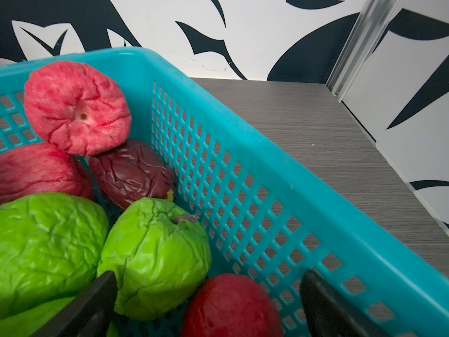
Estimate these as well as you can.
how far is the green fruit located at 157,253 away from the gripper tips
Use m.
0.032 m from the fingertips.

